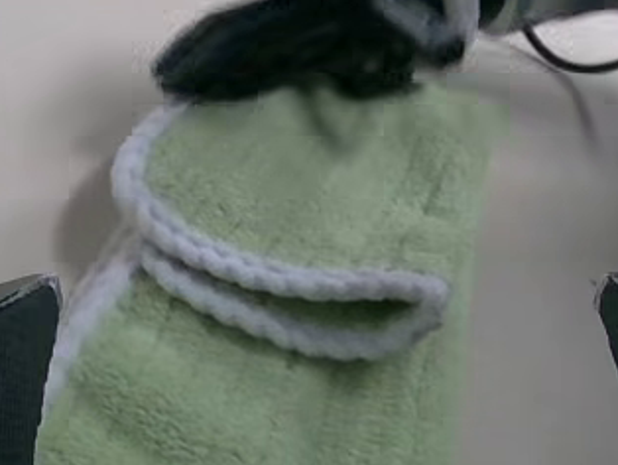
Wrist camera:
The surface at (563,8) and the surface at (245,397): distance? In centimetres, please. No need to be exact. approx 22 cm
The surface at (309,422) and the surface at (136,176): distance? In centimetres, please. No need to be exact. approx 9 cm
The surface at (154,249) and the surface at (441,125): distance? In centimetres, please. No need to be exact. approx 15 cm
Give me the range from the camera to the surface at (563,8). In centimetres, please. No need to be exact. 33 cm.
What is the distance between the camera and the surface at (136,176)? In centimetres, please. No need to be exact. Estimated at 24 cm.
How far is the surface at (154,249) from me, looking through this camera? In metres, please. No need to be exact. 0.23 m, roughly.
